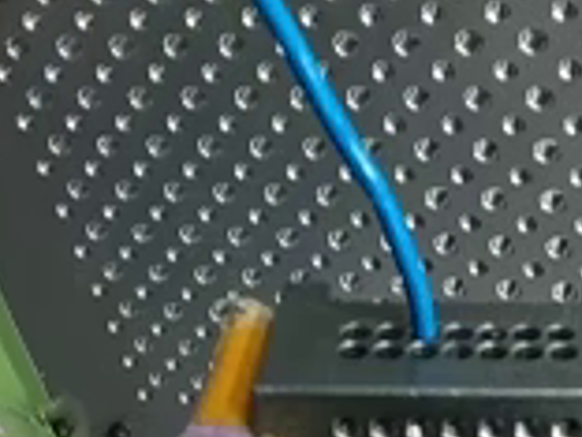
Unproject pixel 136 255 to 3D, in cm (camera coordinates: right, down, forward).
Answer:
(-5.9, 1.4, 44.7)

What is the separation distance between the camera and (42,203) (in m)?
0.441

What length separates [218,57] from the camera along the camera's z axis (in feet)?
1.198

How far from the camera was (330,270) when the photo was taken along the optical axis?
412 millimetres

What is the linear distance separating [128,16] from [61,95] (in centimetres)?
4.8

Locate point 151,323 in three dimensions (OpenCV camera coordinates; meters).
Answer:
(-0.055, 0.042, 0.462)

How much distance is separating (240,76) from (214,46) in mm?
13

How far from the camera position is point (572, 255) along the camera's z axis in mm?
371

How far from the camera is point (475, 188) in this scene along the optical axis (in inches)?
14.45

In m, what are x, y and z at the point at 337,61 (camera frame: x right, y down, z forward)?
(0.014, -0.049, 0.349)

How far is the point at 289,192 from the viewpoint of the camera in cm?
39.3

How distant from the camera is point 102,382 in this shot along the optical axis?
499 millimetres

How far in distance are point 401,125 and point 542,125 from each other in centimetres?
4.7

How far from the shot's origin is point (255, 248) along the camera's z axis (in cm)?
41.8

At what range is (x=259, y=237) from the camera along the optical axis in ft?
1.357

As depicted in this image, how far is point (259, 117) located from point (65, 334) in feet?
0.527

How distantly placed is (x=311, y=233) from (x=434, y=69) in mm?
88
